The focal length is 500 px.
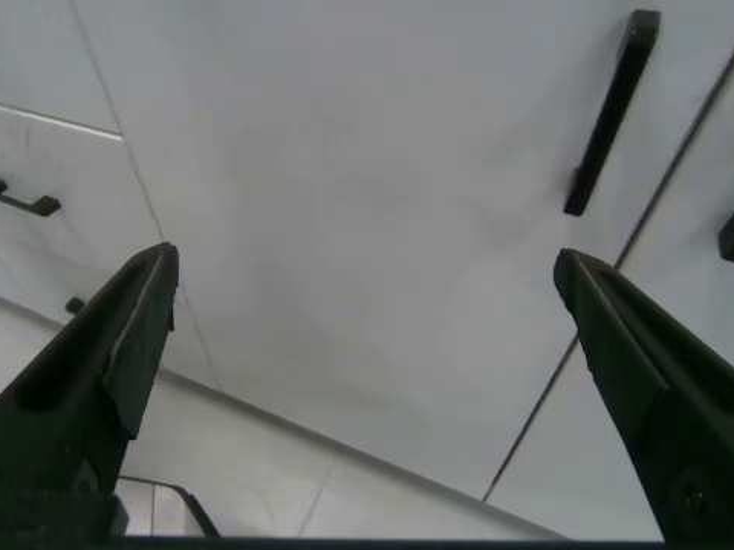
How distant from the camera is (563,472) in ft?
1.76

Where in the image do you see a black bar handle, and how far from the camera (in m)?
(609,113), 0.256 m

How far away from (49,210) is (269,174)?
1.012ft

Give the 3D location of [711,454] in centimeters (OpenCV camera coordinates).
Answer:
(5.1, 2.7, 7.7)

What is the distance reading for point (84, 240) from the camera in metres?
0.57

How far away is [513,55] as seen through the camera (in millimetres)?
268

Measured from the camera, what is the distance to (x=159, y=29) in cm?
33.1

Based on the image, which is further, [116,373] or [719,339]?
[719,339]

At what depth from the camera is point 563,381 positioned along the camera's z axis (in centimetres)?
44.2

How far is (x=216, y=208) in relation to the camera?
1.449 feet

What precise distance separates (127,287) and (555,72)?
9.71 inches

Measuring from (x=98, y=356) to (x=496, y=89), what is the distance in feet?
0.85

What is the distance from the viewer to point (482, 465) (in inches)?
23.60

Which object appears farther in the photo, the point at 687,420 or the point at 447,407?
the point at 447,407

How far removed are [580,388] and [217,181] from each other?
35.5 cm

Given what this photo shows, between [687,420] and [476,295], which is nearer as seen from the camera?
[687,420]

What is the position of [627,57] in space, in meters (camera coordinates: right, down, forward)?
(0.118, -0.100, 0.236)

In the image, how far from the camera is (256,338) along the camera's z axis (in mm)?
585
